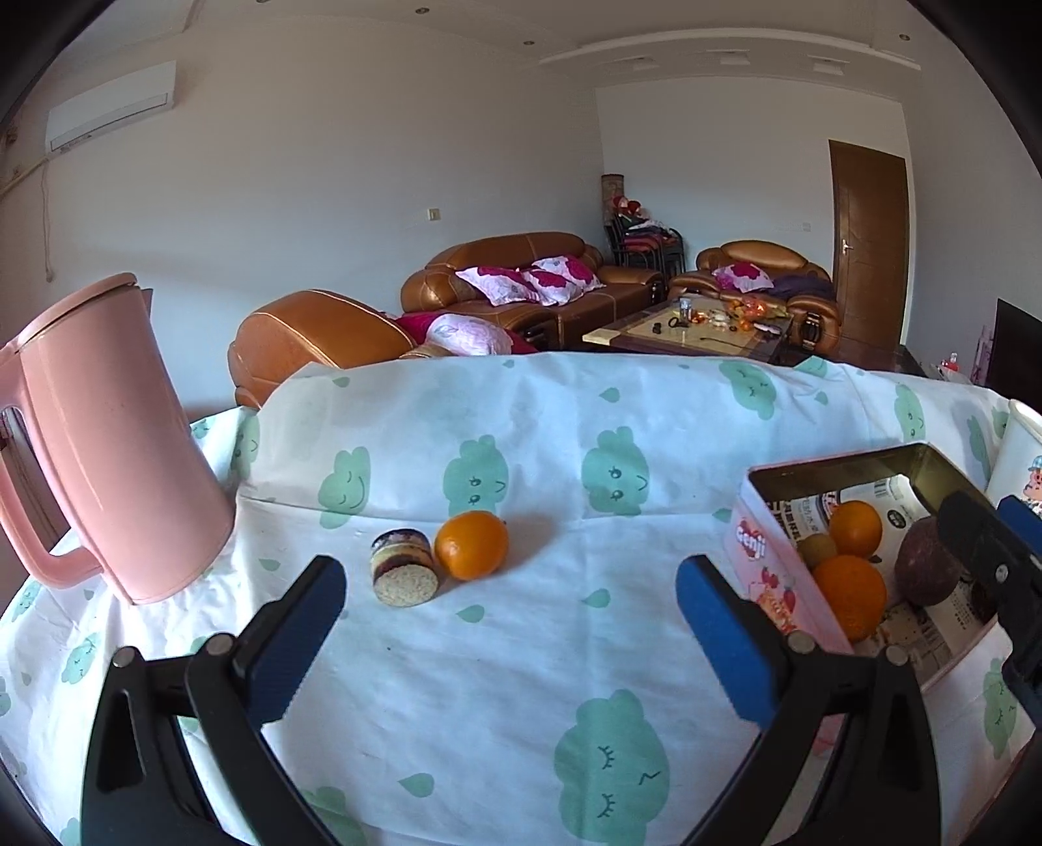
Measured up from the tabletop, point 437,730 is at 0 millimeters.
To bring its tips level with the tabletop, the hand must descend 68 millimeters.
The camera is 166 millimeters above the tabletop.
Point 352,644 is 0 millimeters above the tabletop.
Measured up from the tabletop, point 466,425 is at 32 millimeters.
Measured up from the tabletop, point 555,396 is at 46 millimeters.
